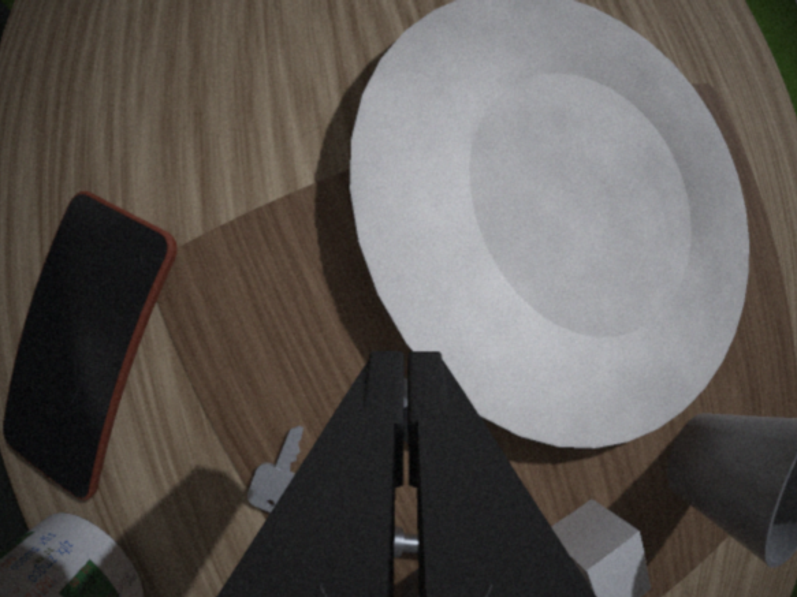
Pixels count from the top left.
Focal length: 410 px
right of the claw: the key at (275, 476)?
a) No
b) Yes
a
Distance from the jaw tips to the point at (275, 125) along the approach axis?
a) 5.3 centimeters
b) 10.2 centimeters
b
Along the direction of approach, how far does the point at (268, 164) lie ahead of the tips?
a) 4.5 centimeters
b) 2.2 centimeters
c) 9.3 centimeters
c
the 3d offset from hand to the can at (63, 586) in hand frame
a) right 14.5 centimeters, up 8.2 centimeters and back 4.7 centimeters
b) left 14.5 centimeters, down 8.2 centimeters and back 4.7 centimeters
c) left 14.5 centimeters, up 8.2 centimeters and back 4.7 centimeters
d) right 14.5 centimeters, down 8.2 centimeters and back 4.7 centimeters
b
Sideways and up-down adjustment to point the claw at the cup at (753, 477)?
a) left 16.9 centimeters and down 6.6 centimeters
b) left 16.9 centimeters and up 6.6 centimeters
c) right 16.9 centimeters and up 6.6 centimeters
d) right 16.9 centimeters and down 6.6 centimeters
d
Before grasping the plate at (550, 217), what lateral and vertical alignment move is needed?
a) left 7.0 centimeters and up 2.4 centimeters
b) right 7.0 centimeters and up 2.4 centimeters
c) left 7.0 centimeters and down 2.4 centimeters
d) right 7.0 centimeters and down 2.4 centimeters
b
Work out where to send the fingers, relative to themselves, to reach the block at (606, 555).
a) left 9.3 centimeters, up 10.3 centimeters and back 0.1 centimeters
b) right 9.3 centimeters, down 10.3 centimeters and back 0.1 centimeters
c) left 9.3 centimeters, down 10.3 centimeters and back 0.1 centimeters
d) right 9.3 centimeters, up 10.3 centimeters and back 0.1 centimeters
b
